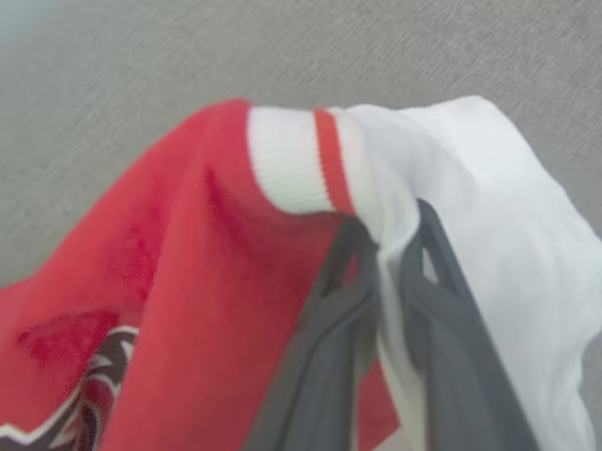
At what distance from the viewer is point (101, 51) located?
1.034 ft

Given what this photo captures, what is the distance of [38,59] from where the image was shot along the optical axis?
33.0 centimetres

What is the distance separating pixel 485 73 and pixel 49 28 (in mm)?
262

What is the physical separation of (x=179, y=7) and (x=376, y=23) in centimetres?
11.7

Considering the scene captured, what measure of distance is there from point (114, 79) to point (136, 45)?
0.024 meters

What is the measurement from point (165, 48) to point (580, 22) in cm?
22.7

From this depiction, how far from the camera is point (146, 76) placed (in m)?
0.298

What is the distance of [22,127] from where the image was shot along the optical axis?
12.24 inches

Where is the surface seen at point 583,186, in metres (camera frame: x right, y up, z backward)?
(0.131, 0.018, -0.225)

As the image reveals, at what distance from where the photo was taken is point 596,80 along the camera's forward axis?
23.7 cm

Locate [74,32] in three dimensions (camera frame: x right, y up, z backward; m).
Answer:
(-0.133, 0.115, -0.330)

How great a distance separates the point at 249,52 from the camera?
285 mm

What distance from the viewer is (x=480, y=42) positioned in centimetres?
25.6

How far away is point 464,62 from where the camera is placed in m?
0.255

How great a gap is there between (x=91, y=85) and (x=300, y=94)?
120mm

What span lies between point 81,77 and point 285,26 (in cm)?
11.8

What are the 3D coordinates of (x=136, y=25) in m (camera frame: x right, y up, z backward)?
(-0.094, 0.116, -0.316)

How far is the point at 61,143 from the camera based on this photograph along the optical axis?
0.975ft
